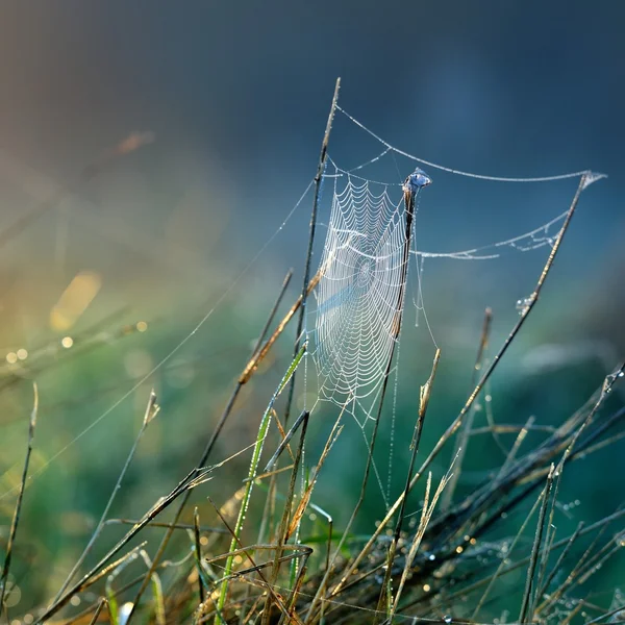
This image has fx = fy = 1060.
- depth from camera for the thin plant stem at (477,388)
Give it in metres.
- 0.605 m
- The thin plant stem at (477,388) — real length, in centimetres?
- 29.0 cm
